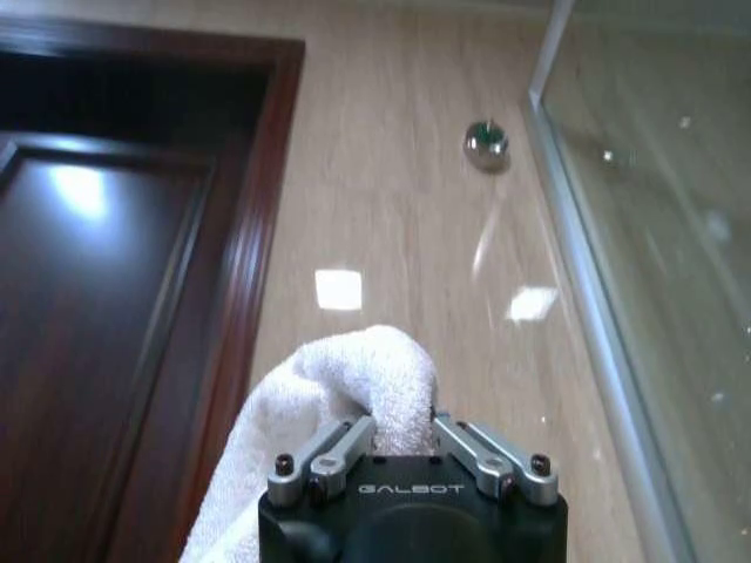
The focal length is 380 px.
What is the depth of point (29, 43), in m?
0.814
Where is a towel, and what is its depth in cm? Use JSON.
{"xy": [364, 388], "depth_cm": 19.3}
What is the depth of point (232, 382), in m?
0.507
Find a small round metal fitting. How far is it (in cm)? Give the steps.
Pixel: (485, 141)
Edges: (464, 146), (508, 146)
Span in the image = 508 - 464 = 44 px
Actual span ≈ 9.0 cm
Distance from the camera = focal length * actual span / span in the image = 380 * 9.0 / 44 = 77.7 cm
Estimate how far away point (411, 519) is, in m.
0.110
